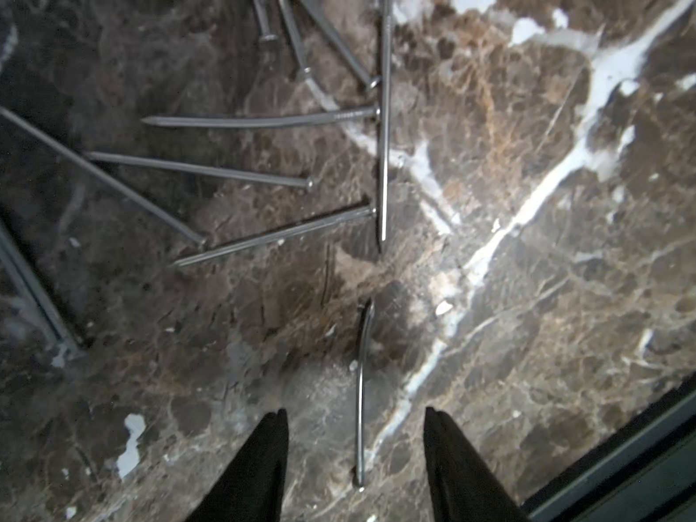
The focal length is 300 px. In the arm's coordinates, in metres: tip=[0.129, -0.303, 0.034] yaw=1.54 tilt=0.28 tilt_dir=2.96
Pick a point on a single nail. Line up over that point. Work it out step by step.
Single nail: pixel (360, 402)
Where the gripper would land: (354, 382)
Error right in the image ≈ 0.002 m
Error up in the image ≈ -0.008 m
Image right, in the arm's axes = (cos(yaw), sin(yaw)) = (cos(1.54), sin(1.54)) = (0.031, 1.000)
Image up, in the arm's axes = (-sin(yaw), cos(yaw)) = (-1.000, 0.031)
Move = error right · image right + error up · image up = 0.002 · (0.031, 1.000) + (-0.008) · (-1.000, 0.031) = (0.008, 0.002) m
New position = tip + move = (0.129, -0.303) + (0.008, 0.002) = (0.137, -0.301) m
Distance to move = √(0.008² + 0.002²) = 0.008 m
Lined up before the move (within 0.02 m)? 0.008 < 0.02, so yes
